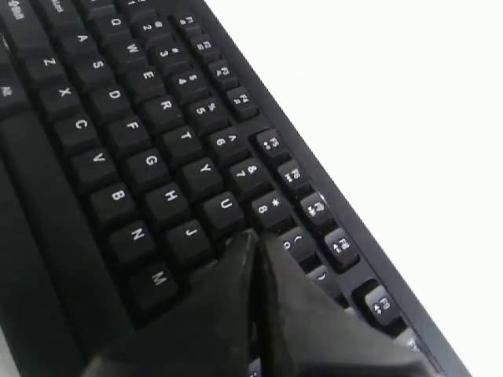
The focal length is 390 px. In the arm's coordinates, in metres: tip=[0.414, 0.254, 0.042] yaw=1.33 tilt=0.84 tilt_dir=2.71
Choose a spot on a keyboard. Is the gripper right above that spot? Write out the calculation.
Keyboard: pixel (149, 148)
Spot straight below the gripper: (232, 299)
Gap right in the picture ~ -0.040 m
Gap up in the picture ~ 0.064 m
Picture right, in the arm's axes = (cos(yaw), sin(yaw)) = (cos(1.33), sin(1.33)) = (0.238, 0.971)
Picture up, in the arm's axes = (-sin(yaw), cos(yaw)) = (-0.971, 0.238)
Move = gap right * picture right + gap up * picture up = -0.040 * (0.238, 0.971) + 0.064 * (-0.971, 0.238) = (-0.072, -0.024) m
New position = tip + move = (0.414, 0.254) + (-0.072, -0.024) = (0.342, 0.230) m
Length of the move = sqrt((-0.072)**2 + (-0.024)**2) = 0.076 m
Lined up (within 0.02 m)? 0.076 >= 0.02, so no
